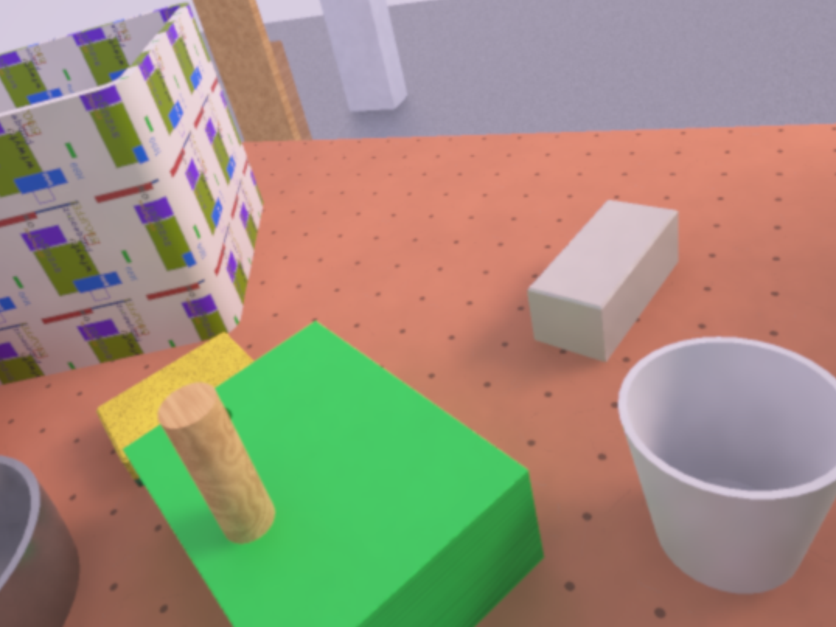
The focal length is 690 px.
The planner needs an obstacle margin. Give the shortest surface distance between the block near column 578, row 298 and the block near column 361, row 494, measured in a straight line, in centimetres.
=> 11
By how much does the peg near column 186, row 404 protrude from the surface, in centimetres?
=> 7
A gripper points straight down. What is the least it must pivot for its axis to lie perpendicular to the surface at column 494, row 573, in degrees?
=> 90
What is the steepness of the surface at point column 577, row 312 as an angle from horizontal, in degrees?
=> 90
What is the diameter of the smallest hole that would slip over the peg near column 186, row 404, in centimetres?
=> 2
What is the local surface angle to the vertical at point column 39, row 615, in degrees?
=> 5
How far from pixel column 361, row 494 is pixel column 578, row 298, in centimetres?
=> 17
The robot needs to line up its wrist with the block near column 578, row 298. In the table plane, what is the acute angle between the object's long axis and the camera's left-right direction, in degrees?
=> 53
